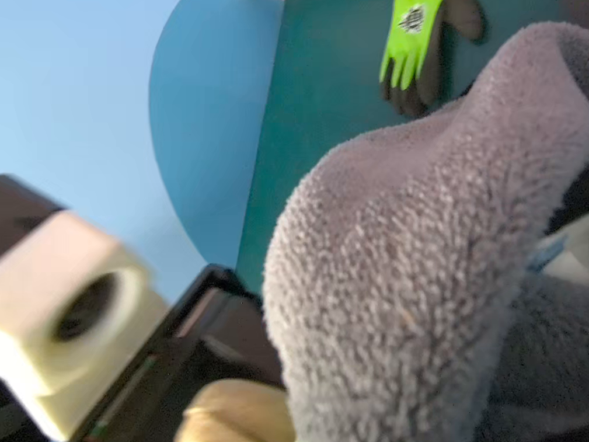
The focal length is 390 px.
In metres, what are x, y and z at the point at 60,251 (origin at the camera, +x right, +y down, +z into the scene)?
(-0.059, 0.006, 0.116)

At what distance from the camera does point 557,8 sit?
33.7 centimetres

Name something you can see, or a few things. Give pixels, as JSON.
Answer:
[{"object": "cloth", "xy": [415, 298]}]

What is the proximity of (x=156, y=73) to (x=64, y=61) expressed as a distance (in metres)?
0.135

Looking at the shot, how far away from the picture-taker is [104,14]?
2.295 ft

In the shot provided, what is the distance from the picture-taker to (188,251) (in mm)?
823

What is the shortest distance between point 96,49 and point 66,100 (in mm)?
92

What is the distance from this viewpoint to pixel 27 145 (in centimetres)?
67.5

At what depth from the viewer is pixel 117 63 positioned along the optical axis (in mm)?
721

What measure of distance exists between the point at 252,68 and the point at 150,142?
248mm

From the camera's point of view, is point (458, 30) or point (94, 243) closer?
point (94, 243)

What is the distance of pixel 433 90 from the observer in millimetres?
440

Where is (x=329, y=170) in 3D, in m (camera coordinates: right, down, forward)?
(0.007, -0.010, 0.077)

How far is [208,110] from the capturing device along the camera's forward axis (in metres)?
0.808

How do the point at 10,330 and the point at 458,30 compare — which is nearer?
the point at 10,330

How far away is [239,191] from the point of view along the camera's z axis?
0.855 meters

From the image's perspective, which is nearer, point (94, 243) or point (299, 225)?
point (299, 225)

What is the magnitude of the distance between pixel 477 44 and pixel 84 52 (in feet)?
2.032
